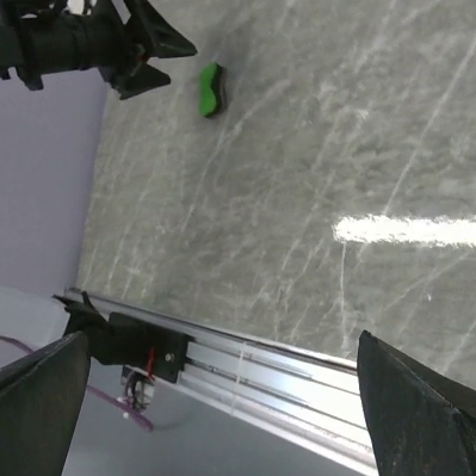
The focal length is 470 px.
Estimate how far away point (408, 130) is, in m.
0.447
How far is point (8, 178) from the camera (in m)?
0.825
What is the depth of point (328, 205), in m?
0.505
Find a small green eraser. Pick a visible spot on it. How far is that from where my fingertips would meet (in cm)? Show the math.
Where the fingertips would meet: pixel (220, 342), depth ~ 14.9 cm
Small green eraser: pixel (212, 74), depth ~ 64.2 cm
Forward = object depth - fingertip depth = 64.2 - 14.9 = 49.3 cm
Right of the fingertips ~ -2.8 cm
Down from the fingertips ~ -30.7 cm
Straight-line distance = sqrt(forward**2 + right**2 + down**2) = sqrt(49.3**2 + (-2.8)**2 + (-30.7)**2) = 58.1 cm
